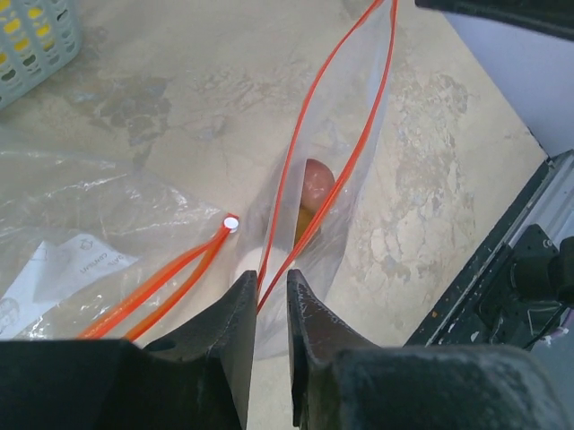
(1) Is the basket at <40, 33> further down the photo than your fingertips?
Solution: No.
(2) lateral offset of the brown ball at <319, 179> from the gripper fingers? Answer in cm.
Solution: Right 4.2 cm.
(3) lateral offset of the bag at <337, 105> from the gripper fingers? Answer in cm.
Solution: Right 7.5 cm.
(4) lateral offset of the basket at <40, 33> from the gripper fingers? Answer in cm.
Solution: Left 20.6 cm.
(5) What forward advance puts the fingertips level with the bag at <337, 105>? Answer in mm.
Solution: 359 mm.
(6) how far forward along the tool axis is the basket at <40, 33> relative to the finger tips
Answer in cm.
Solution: 23.8 cm.
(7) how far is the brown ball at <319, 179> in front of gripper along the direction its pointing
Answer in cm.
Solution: 21.8 cm.
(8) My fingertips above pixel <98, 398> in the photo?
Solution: Yes.
